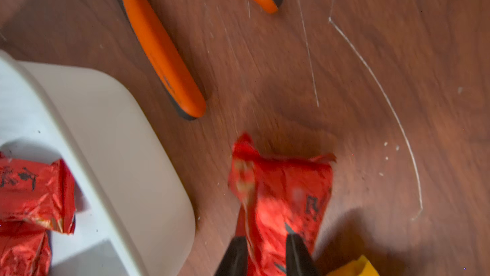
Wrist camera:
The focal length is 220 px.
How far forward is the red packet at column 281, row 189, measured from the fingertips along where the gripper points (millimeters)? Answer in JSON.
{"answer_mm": 19}
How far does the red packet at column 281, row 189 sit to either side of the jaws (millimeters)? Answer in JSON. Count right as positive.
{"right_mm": 5}
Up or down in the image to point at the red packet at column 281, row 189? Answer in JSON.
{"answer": "up"}
